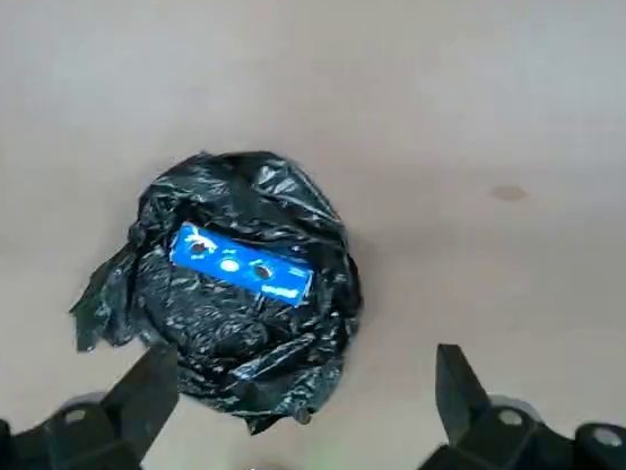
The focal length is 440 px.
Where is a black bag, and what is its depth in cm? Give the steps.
Location: (253, 332)
Edge pixels: (182, 393), (293, 163)
Span in the image = √((293 − 182)² + (393 − 163)²) = 255 px
Actual span ≈ 36.2 cm
Distance = focal length × actual span ÷ span in the image = 440 × 36.2 ÷ 255 = 62.5 cm
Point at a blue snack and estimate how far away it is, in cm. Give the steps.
Location: (241, 264)
Edge pixels: (173, 242), (309, 287)
Span in the image = √((309 − 173)² + (287 − 242)²) = 143 px
Actual span ≈ 18.2 cm
Distance = focal length × actual span ÷ span in the image = 440 × 18.2 ÷ 143 = 56.0 cm
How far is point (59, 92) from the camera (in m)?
0.56
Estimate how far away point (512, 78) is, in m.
0.61
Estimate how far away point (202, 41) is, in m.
0.56
